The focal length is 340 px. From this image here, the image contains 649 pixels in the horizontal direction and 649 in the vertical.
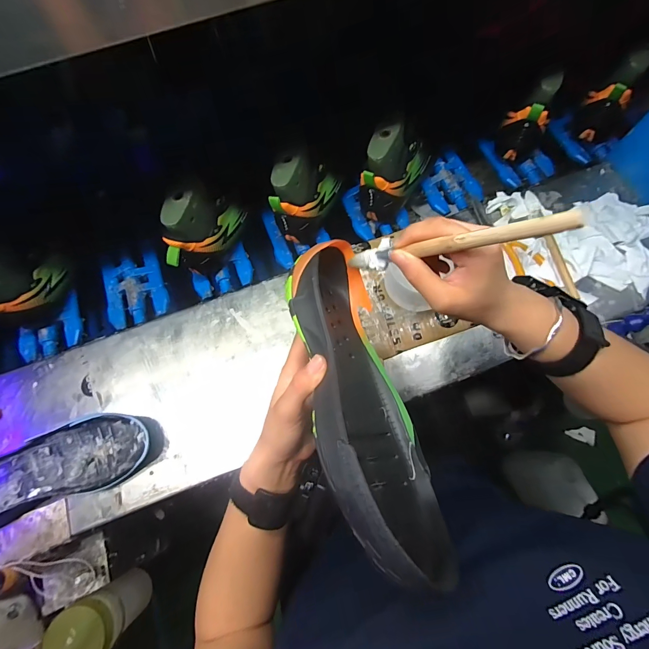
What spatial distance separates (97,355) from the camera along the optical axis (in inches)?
18.96

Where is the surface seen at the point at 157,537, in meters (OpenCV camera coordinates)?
(-0.278, 0.356, 0.562)

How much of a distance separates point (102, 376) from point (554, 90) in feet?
2.51

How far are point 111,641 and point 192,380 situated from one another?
33.5 cm

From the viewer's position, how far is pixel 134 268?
55.8cm

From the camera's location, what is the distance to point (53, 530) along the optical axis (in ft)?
1.33

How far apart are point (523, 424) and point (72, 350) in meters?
1.22

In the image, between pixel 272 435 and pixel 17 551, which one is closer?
pixel 272 435

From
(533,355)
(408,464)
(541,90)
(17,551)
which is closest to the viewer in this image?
(408,464)

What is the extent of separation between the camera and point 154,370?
46.9 cm

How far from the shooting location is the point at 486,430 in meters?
1.15

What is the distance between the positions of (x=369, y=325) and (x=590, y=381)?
247mm

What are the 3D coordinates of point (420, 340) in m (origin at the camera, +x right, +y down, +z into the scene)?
(0.134, 0.022, 0.468)

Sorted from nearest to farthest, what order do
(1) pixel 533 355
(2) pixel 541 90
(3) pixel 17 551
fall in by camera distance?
(1) pixel 533 355
(3) pixel 17 551
(2) pixel 541 90

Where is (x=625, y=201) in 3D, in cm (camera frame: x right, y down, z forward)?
(49.2, -20.1, 55.0)

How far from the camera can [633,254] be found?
506mm

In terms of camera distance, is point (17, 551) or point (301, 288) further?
point (17, 551)

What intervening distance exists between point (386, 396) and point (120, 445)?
1.173 ft

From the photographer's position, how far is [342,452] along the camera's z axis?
20.1 centimetres

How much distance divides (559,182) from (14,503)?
900mm

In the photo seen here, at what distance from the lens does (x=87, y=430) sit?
43.7 cm

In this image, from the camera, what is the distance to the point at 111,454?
0.43 meters

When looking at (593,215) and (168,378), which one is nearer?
(168,378)
